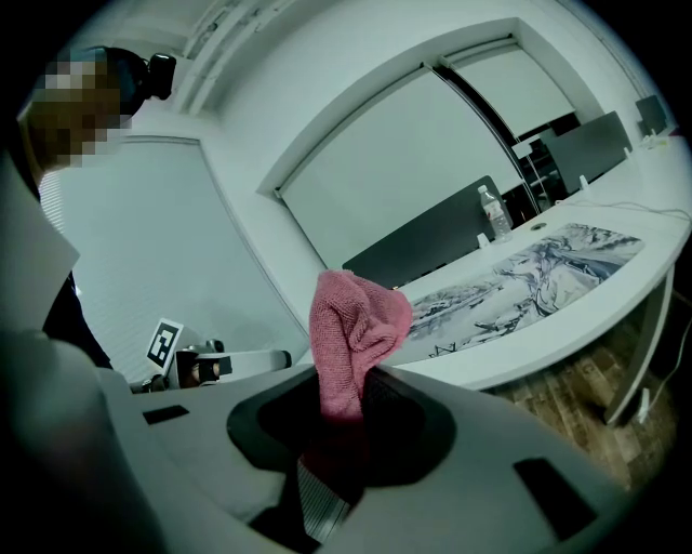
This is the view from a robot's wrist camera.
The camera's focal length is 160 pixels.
Input: Please determine how far apart the surface at [324, 185] and the cloth seen at [351, 335] are. Measure in inches. Digits only.
Output: 41.7
Input: Could you estimate how far the cloth seen at [351, 335] is from the camera in inches? Digits only.
Output: 3.6
Input: I'm trying to figure out how much farther back the surface at [258, 219] is than the surface at [467, 361]. Any idea in inches? Digits only.
Output: 25.8
Input: What's the depth to the surface at [433, 281] in inches? Digits only.
Output: 24.1
Input: Say how far the surface at [453, 280] is from the surface at [258, 219]. Measure in inches. Digits only.
Output: 40.7
Input: The surface at [467, 361] and the surface at [252, 143]: distance in inches? Digits only.
Output: 59.0
Input: is the surface at [212, 265] more distant from the lens than the surface at [324, 185]
Reply YES or NO.
Output: NO.
